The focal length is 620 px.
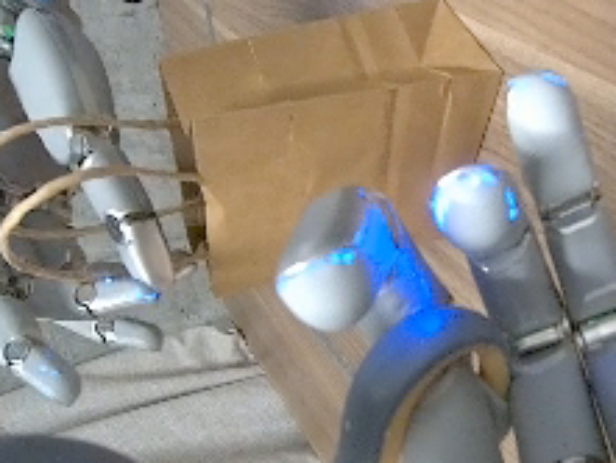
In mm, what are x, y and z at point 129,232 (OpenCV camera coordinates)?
(-76, 3, 320)

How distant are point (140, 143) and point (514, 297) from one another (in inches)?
36.63

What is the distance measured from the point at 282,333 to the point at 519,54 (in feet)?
1.993

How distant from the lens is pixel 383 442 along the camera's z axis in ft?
0.294

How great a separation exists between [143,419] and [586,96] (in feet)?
2.893

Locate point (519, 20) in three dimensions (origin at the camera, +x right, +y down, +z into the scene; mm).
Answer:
(100, -91, 288)

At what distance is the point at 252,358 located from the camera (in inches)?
42.39

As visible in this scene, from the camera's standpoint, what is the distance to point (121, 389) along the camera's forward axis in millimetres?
1043

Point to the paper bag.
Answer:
(333, 118)

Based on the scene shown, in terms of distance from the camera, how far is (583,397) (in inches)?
3.83

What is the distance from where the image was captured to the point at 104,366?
1077 millimetres

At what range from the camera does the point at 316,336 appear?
2.381 ft

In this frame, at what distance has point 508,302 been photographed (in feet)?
0.382

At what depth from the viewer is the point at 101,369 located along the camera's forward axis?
3.521 feet
